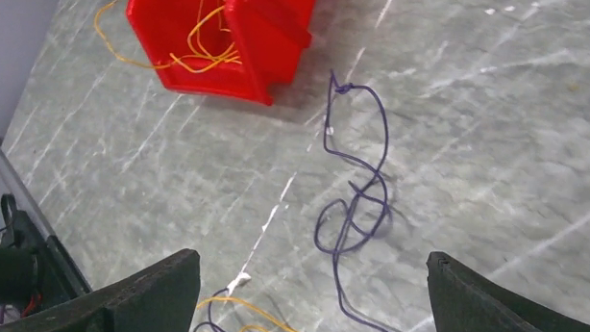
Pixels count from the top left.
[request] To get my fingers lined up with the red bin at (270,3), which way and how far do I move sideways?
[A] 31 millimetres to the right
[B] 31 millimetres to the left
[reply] B
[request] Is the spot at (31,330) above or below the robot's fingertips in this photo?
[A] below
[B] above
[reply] A
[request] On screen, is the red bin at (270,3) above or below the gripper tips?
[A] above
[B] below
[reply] A
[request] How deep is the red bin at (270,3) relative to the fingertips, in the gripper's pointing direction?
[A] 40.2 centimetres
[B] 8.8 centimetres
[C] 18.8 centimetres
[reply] C
